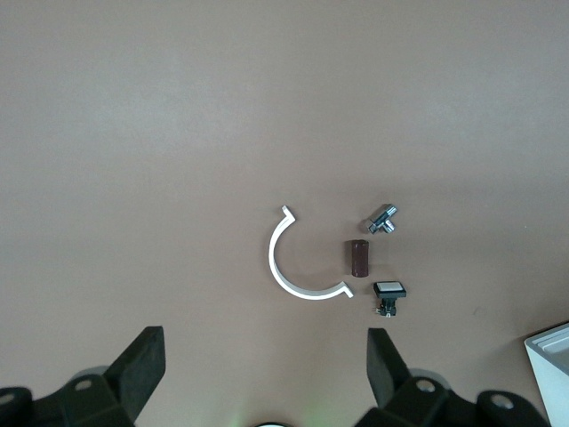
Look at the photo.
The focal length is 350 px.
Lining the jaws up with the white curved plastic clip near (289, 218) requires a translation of 1.3 cm to the right and 2.3 cm up.
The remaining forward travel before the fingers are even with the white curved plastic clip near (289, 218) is 42.6 cm.
